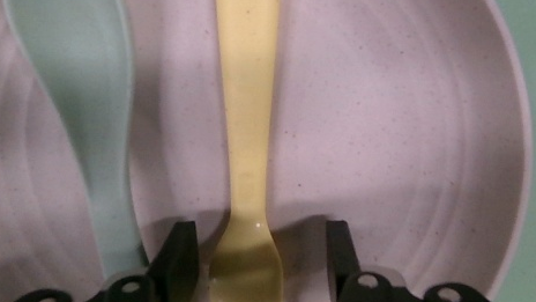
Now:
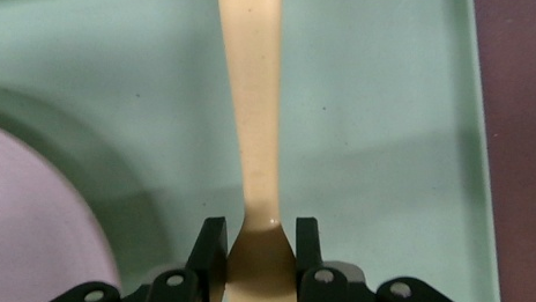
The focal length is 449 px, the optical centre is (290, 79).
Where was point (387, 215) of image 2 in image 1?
out of view
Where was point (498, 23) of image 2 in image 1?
out of view
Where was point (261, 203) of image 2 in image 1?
moved
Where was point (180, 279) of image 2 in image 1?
on the gripper
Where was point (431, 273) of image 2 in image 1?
out of view
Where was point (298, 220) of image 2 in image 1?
on the gripper
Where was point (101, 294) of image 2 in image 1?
on the gripper
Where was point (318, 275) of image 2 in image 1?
on the gripper
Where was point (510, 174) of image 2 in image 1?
out of view
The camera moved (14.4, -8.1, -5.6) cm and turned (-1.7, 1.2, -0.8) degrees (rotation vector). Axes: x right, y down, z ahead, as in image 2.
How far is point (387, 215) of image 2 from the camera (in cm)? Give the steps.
In image 1: out of view, so can't triangulate
Depth ≈ 22.0 cm
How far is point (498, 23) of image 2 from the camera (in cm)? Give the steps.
In image 1: out of view, so can't triangulate
Depth ≈ 21.2 cm
